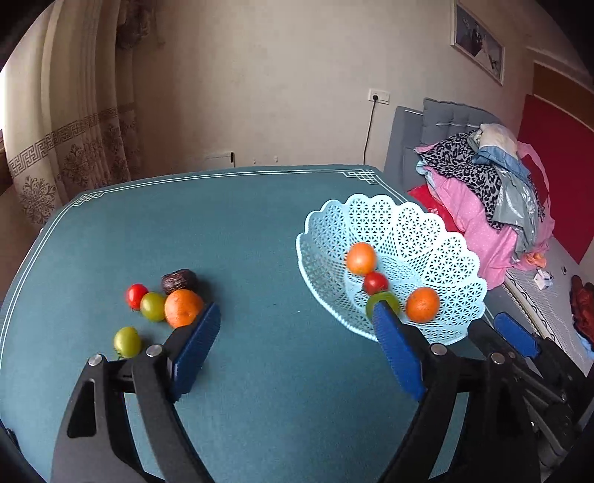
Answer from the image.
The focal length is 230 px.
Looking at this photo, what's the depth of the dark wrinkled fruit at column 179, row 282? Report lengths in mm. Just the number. 201
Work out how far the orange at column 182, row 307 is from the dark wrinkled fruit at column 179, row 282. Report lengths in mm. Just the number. 31
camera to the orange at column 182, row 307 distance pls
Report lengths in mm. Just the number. 180
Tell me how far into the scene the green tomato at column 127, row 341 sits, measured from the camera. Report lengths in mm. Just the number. 152
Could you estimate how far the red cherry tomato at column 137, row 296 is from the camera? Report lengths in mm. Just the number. 189
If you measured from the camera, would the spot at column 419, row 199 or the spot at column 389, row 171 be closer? spot at column 419, row 199
